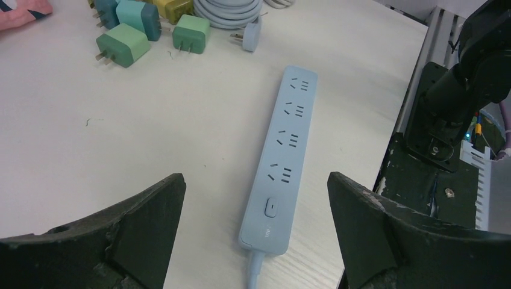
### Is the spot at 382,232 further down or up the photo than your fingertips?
Down.

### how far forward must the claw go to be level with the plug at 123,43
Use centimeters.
~21.1 cm.

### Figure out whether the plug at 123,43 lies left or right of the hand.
Left.

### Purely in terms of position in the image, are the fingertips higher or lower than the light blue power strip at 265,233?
Higher.

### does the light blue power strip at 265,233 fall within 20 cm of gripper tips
Yep.

